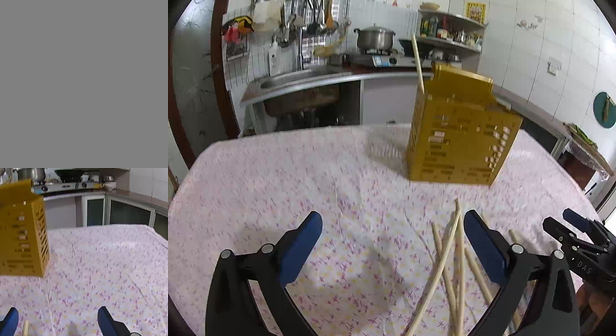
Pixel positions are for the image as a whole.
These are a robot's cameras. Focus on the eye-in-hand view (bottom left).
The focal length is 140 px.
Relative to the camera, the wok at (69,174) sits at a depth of 1.24m.
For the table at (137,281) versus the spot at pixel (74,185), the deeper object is the spot at pixel (74,185).
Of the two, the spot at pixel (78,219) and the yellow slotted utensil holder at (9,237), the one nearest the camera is the yellow slotted utensil holder at (9,237).
